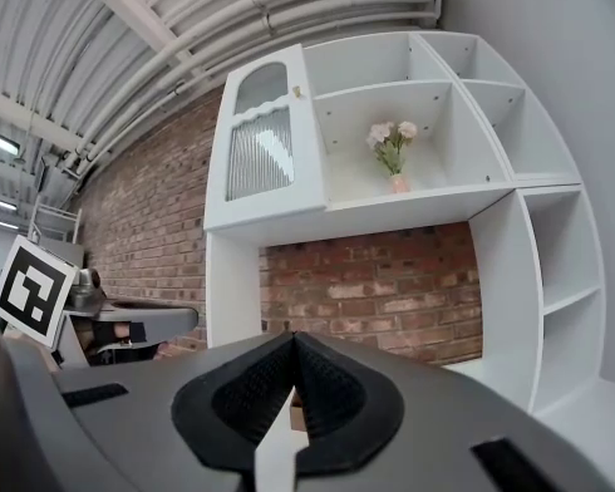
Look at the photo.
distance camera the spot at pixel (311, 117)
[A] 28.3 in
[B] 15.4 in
B
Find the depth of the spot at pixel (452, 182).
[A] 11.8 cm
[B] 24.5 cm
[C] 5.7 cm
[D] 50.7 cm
D
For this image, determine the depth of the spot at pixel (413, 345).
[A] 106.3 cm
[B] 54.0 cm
B
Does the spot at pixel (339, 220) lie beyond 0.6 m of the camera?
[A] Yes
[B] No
B
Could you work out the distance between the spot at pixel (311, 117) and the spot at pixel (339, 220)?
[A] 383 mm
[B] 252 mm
B
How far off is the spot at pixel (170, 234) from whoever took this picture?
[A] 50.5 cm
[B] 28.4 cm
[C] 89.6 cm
C
